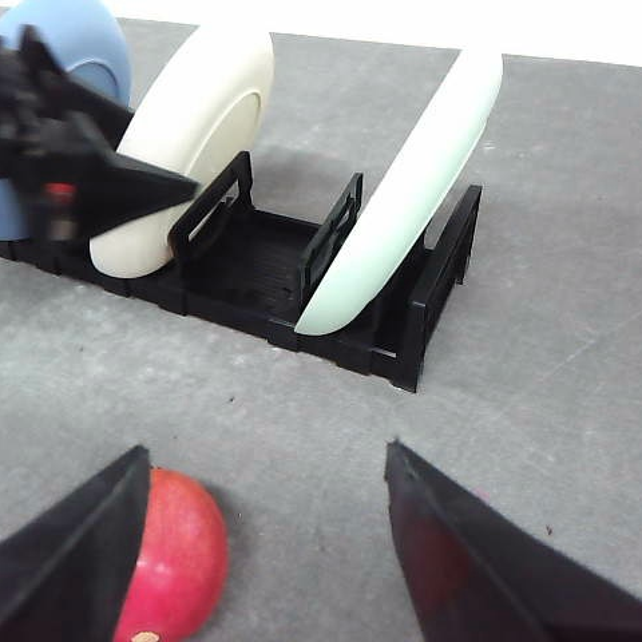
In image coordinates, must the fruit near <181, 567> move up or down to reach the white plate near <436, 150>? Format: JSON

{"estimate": "up"}

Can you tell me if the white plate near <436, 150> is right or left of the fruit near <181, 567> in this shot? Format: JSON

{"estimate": "right"}

